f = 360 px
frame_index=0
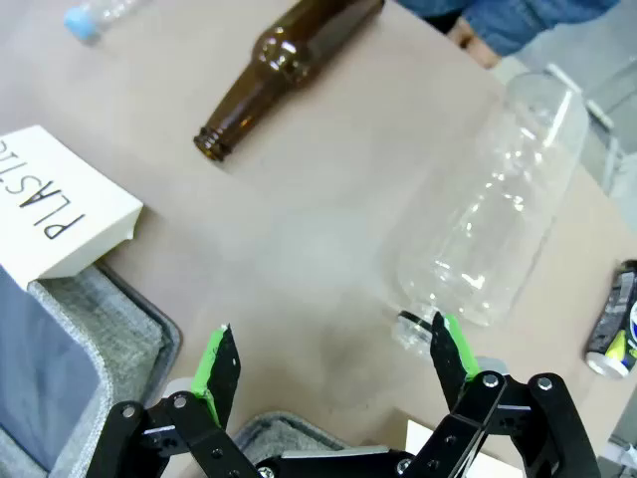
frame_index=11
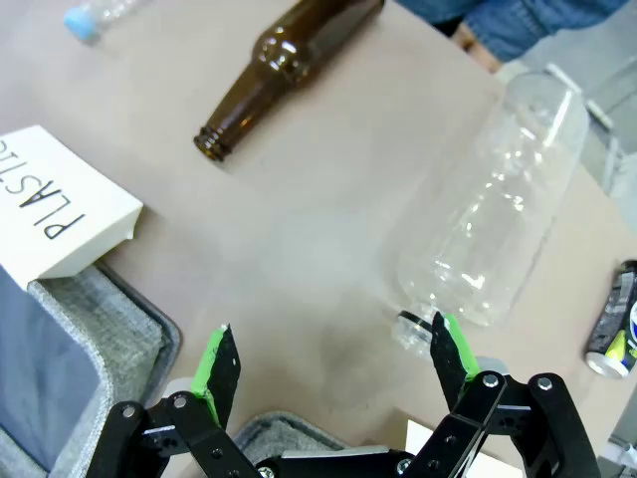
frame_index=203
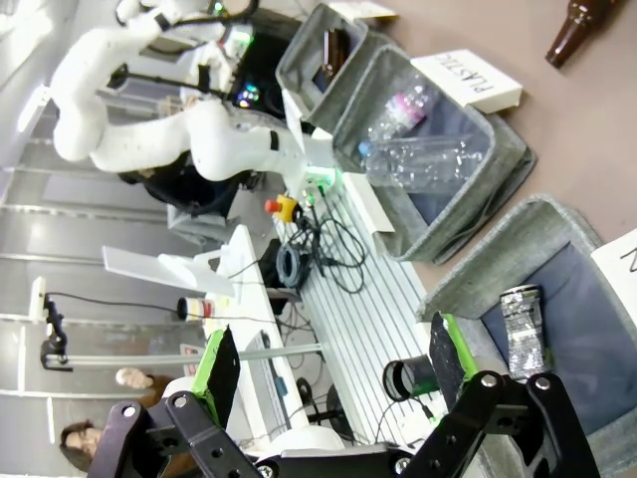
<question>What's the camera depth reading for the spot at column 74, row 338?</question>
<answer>Measured from the camera, the spot at column 74, row 338 is 244.8 cm away.</answer>
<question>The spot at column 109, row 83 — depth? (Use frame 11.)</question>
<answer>Seen from the camera, the spot at column 109, row 83 lies at a depth of 24.8 cm.</answer>
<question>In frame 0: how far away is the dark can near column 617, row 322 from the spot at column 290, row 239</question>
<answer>The real-world distance between the spot at column 290, row 239 and the dark can near column 617, row 322 is approximately 30.8 cm.</answer>
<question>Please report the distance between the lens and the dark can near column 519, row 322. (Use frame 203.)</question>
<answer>The z-distance from the camera to the dark can near column 519, row 322 is 36.5 cm.</answer>
